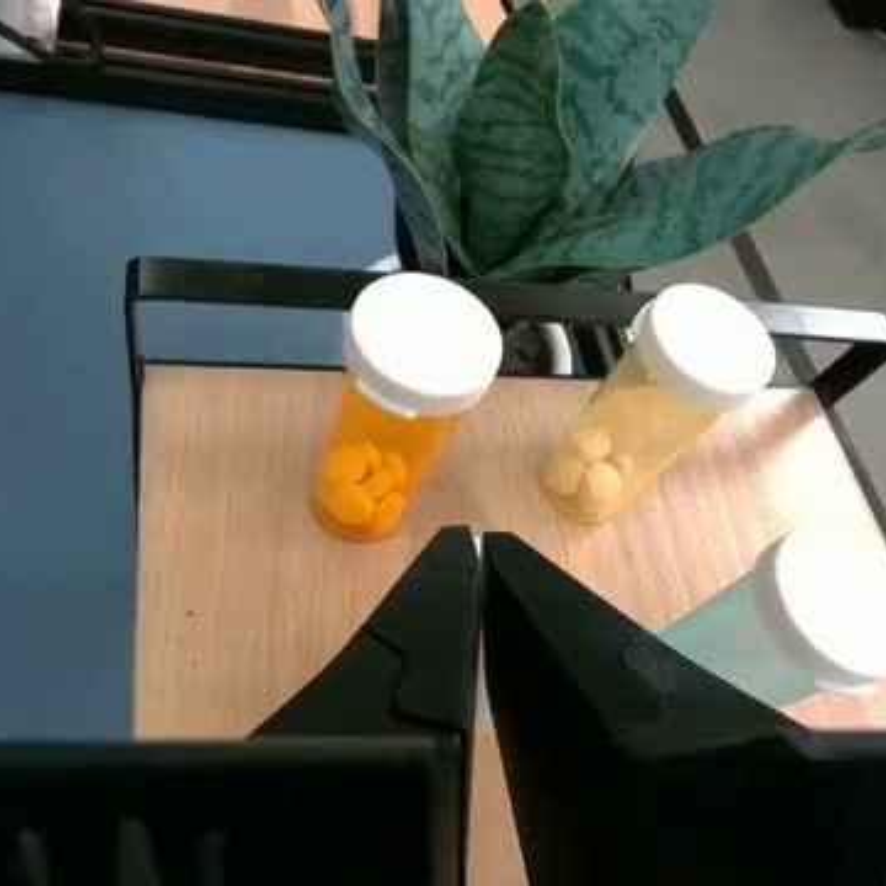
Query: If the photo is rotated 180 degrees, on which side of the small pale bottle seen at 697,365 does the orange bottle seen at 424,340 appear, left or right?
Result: right
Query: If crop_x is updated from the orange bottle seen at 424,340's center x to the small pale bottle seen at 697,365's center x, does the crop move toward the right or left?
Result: right
